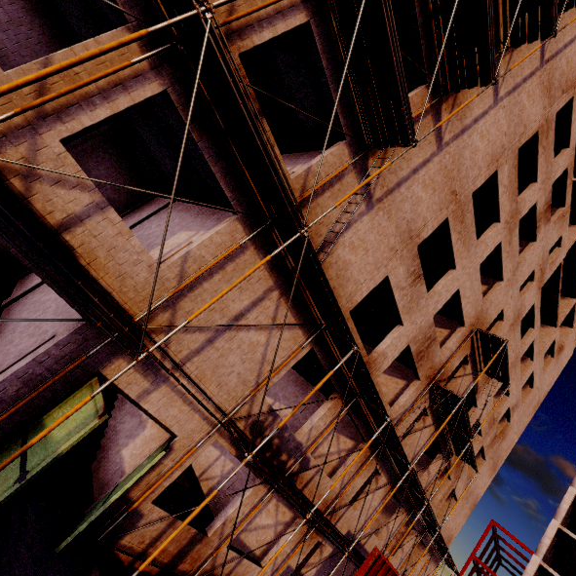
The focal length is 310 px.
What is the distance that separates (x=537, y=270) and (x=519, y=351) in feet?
20.6

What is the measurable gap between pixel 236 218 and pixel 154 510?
8216 millimetres

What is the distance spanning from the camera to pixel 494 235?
15.6 m

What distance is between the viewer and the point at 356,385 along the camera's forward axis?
1176cm

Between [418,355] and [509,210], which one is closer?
[418,355]

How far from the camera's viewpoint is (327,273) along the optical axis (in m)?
9.91

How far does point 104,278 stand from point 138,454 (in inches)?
223

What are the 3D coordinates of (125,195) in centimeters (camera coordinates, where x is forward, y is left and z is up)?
(1662, 867, 497)

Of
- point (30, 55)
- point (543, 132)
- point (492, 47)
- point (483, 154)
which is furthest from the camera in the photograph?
point (543, 132)

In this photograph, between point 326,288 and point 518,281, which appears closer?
point 326,288

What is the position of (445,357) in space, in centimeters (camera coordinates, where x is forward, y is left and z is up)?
(1619, -821, -357)

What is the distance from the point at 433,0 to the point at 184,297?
11.4 meters

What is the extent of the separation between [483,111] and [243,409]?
14.4 meters

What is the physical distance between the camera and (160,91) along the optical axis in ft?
19.9

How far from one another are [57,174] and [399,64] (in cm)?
745

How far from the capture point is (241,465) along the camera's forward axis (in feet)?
25.2

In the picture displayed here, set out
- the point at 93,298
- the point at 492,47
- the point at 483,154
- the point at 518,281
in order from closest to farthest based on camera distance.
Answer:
the point at 93,298 → the point at 492,47 → the point at 483,154 → the point at 518,281

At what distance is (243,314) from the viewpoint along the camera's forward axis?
8.57 metres

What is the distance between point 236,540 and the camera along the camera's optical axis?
13953mm

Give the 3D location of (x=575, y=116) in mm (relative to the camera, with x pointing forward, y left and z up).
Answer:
(17152, -16282, 9736)

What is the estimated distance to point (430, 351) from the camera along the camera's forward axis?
1509cm

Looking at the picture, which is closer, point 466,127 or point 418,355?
point 466,127

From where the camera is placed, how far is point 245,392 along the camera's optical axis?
9384 millimetres
